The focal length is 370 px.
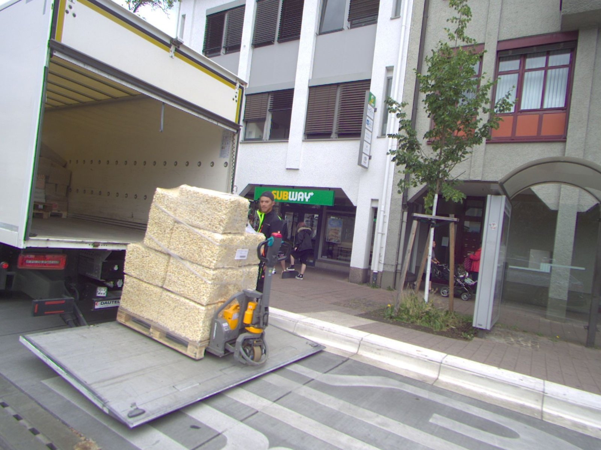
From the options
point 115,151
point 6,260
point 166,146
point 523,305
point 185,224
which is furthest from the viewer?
point 523,305

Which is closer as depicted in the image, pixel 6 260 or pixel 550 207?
pixel 6 260

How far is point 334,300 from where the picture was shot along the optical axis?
7740 mm

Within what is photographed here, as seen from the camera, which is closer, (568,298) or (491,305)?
(491,305)

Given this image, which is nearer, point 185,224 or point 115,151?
point 185,224

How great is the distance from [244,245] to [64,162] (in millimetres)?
6762

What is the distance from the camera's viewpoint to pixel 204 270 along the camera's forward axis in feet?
11.6

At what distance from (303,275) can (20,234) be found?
7.49 metres

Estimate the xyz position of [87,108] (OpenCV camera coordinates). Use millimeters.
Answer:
(-4517, -2380, 8212)

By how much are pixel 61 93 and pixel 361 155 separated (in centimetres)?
694

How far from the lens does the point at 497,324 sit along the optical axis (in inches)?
262

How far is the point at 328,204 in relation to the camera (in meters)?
11.5

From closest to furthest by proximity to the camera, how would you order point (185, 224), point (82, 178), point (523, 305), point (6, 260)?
point (185, 224) → point (6, 260) → point (82, 178) → point (523, 305)

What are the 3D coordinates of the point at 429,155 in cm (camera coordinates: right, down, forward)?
(224, -115, 635)

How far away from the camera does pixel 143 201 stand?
22.6ft

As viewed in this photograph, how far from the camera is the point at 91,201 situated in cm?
787

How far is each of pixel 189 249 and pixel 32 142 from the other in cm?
168

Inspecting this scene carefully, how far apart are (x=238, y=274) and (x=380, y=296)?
585 cm

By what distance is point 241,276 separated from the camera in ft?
12.7

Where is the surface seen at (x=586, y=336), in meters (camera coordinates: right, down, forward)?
(5.40, 2.03, 6.65)

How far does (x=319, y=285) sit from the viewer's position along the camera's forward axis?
9630mm

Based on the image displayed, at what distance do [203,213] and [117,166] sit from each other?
4742mm

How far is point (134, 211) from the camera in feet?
23.0
